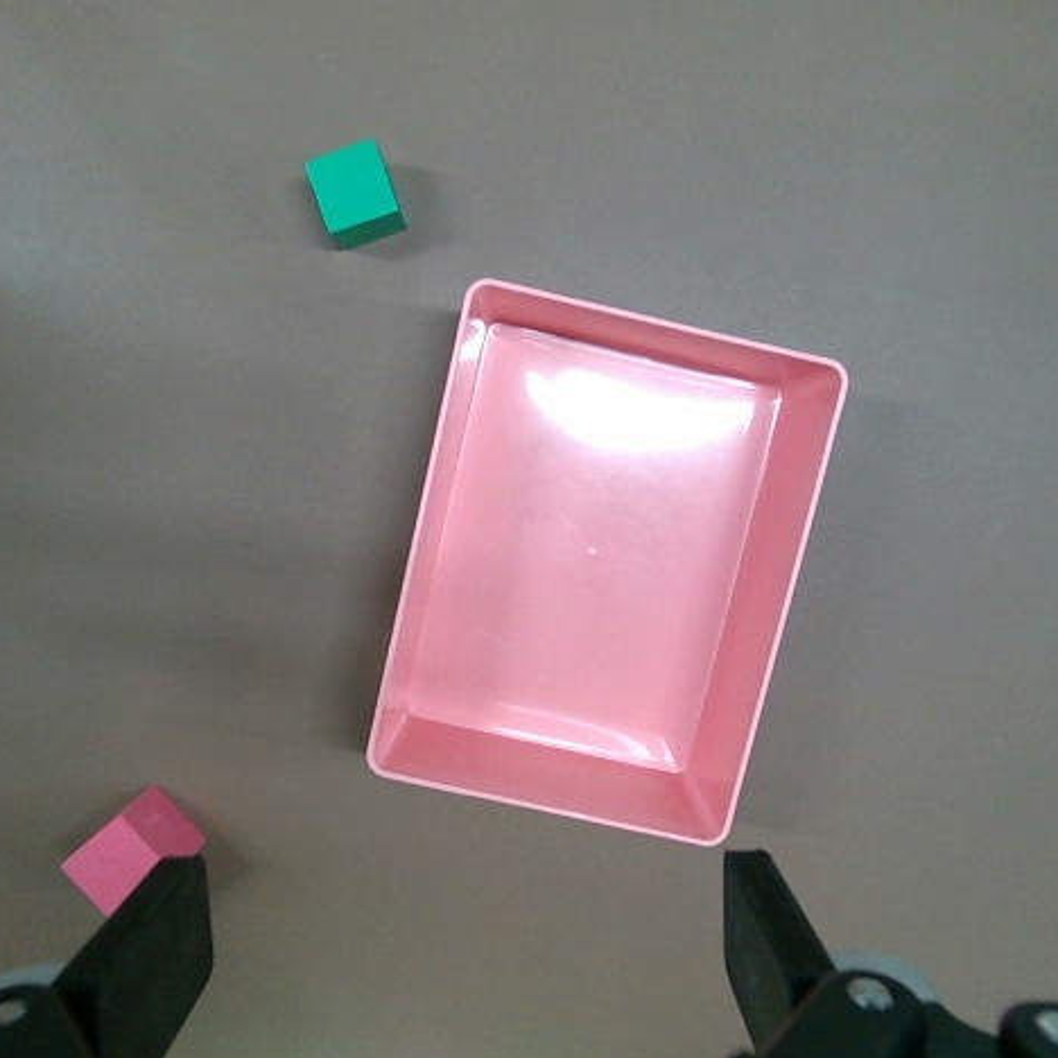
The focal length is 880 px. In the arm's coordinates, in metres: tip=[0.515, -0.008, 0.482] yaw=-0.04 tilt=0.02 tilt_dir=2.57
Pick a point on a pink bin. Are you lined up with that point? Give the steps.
Pink bin: at (799, 532)
Where the gripper would land: (518, 558)
Gap right in the picture ≈ 0.180 m
Gap up in the picture ≈ 0.024 m
Picture right, in the arm's axes = (cos(yaw), sin(yaw)) = (cos(-0.04), sin(-0.04)) = (0.999, -0.040)
Picture up, in the arm's axes = (-sin(yaw), cos(yaw)) = (0.040, 0.999)
Move = gap right × picture right + gap up × picture up = 0.180 × (0.999, -0.040) + 0.024 × (0.040, 0.999) = (0.181, 0.017) m
Target = tip + move = (0.515, -0.008) + (0.181, 0.017) = (0.696, 0.009) m
Length of the move = √(0.181² + 0.017²) = 0.182 m
Lined up (within 0.02 m)? 0.182 ≥ 0.02, so no
